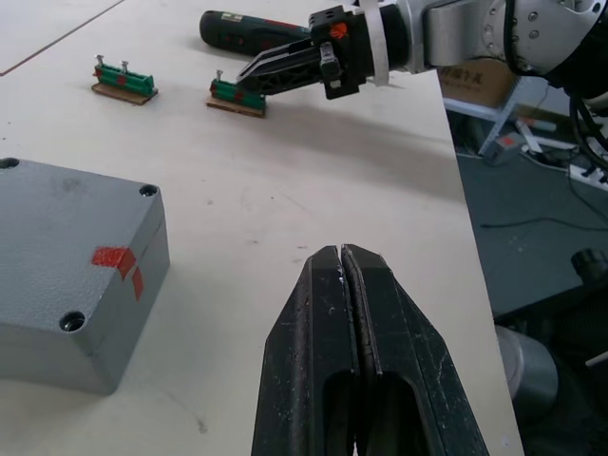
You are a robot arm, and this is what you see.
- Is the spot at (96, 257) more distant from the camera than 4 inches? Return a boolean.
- true
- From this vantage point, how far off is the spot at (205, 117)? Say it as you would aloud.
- twelve inches
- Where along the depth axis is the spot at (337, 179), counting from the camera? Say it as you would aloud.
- eleven inches
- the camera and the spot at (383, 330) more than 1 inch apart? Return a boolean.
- true
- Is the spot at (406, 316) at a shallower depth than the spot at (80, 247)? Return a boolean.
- true
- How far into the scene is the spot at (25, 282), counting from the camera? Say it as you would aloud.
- five inches
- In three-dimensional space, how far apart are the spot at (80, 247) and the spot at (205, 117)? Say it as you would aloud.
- eight inches
